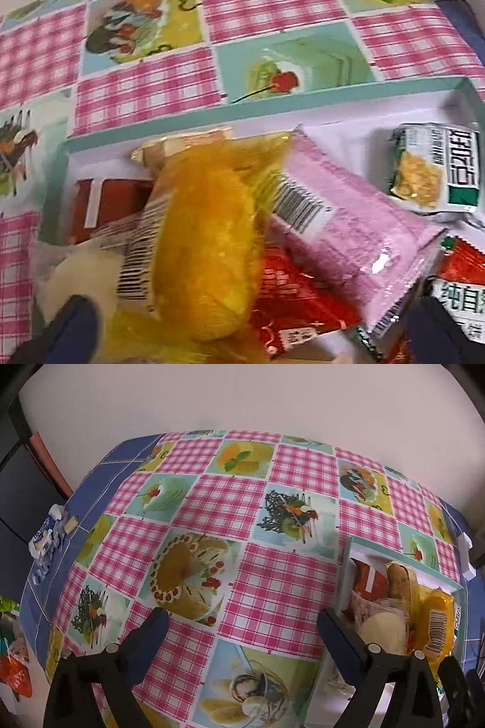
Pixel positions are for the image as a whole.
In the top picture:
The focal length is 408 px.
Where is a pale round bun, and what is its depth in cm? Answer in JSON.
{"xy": [75, 280], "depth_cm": 17.0}
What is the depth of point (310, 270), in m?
0.184
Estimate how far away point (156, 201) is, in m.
0.157
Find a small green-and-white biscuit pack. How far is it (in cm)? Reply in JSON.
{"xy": [439, 177], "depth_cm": 21.3}
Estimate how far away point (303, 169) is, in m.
0.192
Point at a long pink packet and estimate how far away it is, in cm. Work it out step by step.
Pixel: (350, 220)
Edges: (313, 269), (371, 184)
Span in pixels = sqrt((371 - 313)**2 + (269 - 184)**2) = 103 px
True span ~ 4.8 cm
Distance from the camera = focal length * true span / span in pixels = 408 * 4.8 / 103 = 19.0 cm
